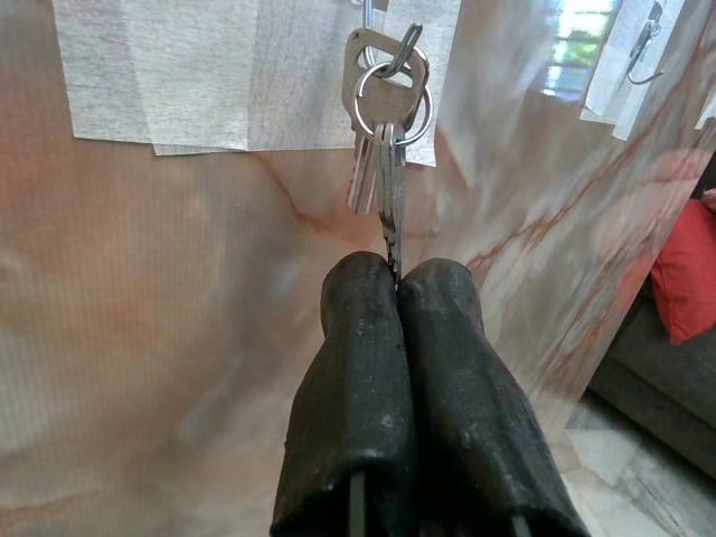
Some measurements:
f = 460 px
I need to know which is nearer the camera, the point at 515,292 or the point at 83,132. Tell me briefly. Answer: the point at 83,132
I need to know which is nearer the camera, the point at 499,138 or the point at 301,152. Tell me briefly. Answer: the point at 301,152
I need to know which is nearer the camera, the point at 524,116 or the point at 213,219. Tell me briefly. Answer: the point at 213,219
Tell me the distance from the viewpoint to the point at 350,43. I need it in inches. Tell me briefly. Answer: 4.1 inches from the camera.
Can you estimate how far the point at 213,219 is from the point at 301,152 in inches? Answer in a sentence. Answer: I'd say 1.1 inches.
What's the length of the vector from the point at 350,43 to the point at 499,138 in inches? Answer in a sentence. Answer: It comes to 3.3 inches.
Please compute the straight-line distance between the point at 524,116 and the point at 83,132. I need it in inches. Tell me briefly. Answer: Somewhere around 5.8 inches.
